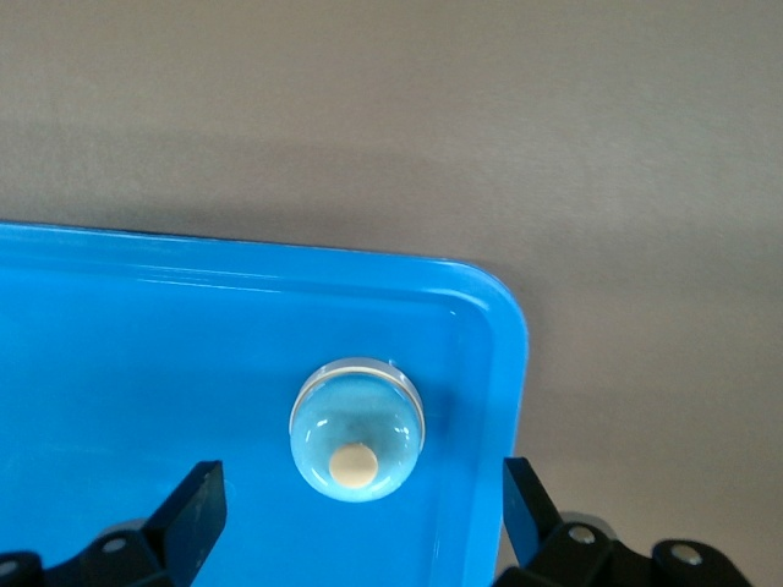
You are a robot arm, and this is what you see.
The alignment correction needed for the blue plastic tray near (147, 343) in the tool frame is 11 centimetres to the left and 3 centimetres up.
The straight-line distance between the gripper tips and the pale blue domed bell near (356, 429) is 3 centimetres.
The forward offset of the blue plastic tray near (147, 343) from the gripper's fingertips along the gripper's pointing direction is 7 centimetres.
